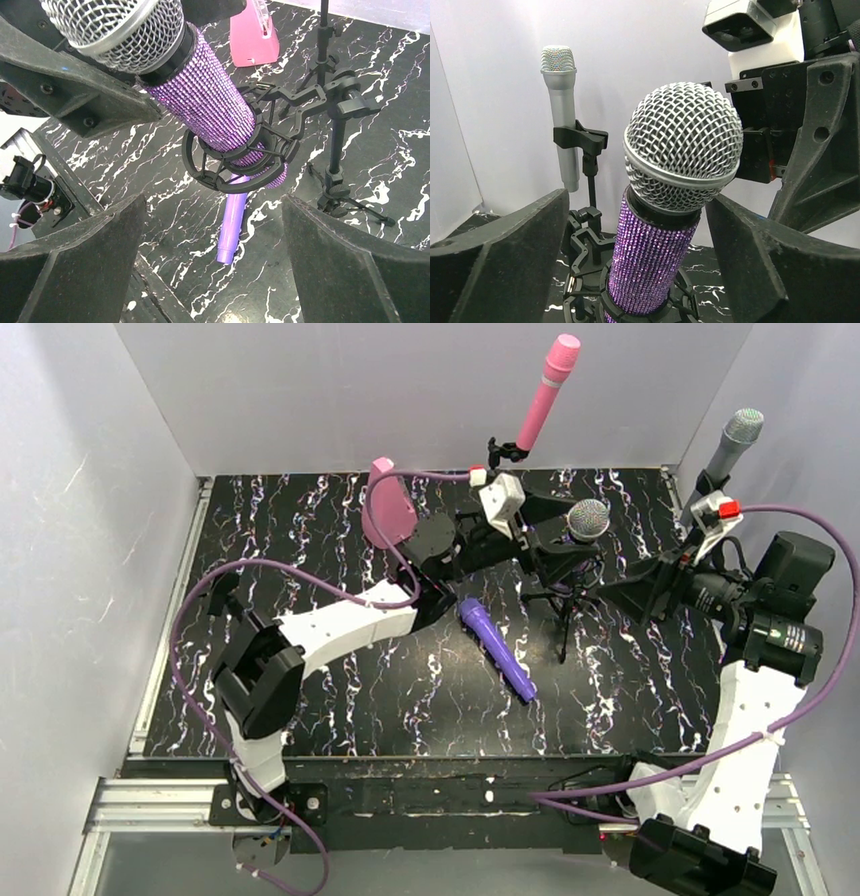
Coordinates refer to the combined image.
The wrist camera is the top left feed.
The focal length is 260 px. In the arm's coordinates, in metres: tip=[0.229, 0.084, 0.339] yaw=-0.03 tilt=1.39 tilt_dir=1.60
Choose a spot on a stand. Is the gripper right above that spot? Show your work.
Stand: pixel (334, 145)
Where the gripper would land: (275, 272)
Gap right in the image ≈ 0.087 m
Gap up in the image ≈ 0.078 m
Image right, in the arm's axes = (cos(yaw), sin(yaw)) = (cos(-0.03), sin(-0.03)) = (1.000, -0.030)
Image up, in the arm's axes = (-sin(yaw), cos(yaw)) = (0.030, 1.000)
Move = gap right × image right + gap up × image up = 0.087 × (1.000, -0.030) + 0.078 × (0.030, 1.000) = (0.089, 0.075) m
Target = tip + move = (0.229, 0.084) + (0.089, 0.075) = (0.318, 0.159) m
Length of the move = √(0.089² + 0.075²) = 0.116 m
Lined up (within 0.02 m)? 0.116 ≥ 0.02, so no
